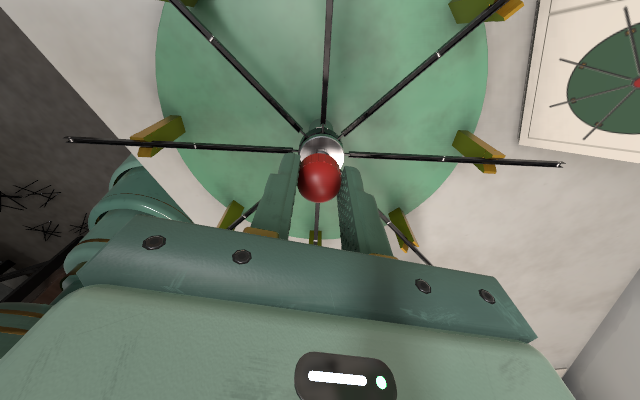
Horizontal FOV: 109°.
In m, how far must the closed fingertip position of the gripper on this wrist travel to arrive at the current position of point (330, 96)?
0.093

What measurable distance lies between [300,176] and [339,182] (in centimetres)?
2.4

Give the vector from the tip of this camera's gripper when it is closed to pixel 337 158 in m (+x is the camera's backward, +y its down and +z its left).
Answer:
(-0.024, -0.014, -0.014)

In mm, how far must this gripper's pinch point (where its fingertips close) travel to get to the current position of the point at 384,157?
66

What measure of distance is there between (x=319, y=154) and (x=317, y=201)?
0.097 feet

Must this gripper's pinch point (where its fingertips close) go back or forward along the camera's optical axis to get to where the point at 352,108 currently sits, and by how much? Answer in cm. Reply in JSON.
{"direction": "forward", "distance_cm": 6.0}

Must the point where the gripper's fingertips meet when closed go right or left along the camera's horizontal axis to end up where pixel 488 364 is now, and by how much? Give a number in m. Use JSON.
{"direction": "right", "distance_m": 0.038}

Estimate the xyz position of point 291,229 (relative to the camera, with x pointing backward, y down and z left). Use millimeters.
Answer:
(-301, 39, 37)

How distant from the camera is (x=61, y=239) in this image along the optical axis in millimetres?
1468

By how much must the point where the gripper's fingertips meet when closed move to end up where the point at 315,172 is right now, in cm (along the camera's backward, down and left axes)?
(1.9, 0.2, 0.2)

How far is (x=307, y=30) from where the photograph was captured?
179 millimetres

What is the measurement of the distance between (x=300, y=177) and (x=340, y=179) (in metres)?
0.024

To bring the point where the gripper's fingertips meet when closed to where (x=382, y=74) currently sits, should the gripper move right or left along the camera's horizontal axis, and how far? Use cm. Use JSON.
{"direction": "right", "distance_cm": 5.3}

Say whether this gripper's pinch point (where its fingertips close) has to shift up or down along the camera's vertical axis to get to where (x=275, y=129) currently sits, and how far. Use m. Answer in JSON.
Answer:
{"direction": "up", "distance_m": 0.051}

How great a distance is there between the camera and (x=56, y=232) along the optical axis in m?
1.424

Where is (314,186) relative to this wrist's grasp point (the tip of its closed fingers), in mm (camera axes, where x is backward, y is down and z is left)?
(17, 10, 3)

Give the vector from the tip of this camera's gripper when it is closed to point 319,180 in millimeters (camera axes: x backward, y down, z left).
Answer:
(19, 6, 0)

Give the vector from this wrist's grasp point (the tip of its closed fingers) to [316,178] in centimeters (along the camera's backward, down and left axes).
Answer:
(1.9, 0.5, 0.2)

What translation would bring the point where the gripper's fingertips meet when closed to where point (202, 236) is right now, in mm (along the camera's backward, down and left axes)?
(91, 27, 30)

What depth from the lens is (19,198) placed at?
4.201 feet
